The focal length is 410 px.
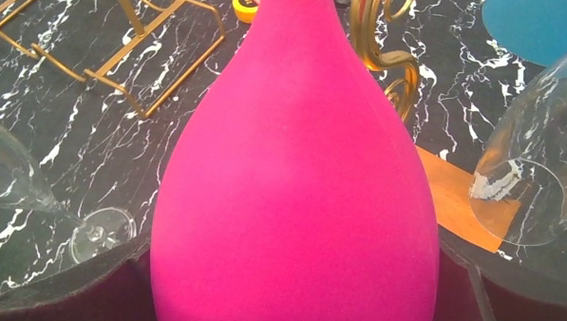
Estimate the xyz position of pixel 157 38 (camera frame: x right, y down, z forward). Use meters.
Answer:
(-0.169, -0.164, 0.561)

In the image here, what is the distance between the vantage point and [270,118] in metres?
0.075

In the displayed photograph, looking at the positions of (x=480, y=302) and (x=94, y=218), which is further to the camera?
(x=94, y=218)

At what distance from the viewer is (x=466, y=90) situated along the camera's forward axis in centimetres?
43.5

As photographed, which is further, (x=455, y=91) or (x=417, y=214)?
(x=455, y=91)

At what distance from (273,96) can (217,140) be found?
0.044ft

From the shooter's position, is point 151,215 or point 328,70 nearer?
point 328,70

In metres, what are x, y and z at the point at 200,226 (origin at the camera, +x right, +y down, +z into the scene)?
(-0.015, 0.012, 0.078)

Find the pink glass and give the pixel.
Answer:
(293, 198)

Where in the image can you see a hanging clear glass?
(564, 160)

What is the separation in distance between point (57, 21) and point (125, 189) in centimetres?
33.5

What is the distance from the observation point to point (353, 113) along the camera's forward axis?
76 millimetres

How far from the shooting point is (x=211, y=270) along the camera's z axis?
7.7 centimetres

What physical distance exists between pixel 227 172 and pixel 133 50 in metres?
0.536

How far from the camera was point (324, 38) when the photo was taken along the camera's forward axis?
7.6 cm

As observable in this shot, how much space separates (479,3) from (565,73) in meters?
0.415

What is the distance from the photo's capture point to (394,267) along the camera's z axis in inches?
3.12

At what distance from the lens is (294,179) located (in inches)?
2.90

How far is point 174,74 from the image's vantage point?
52.1 cm
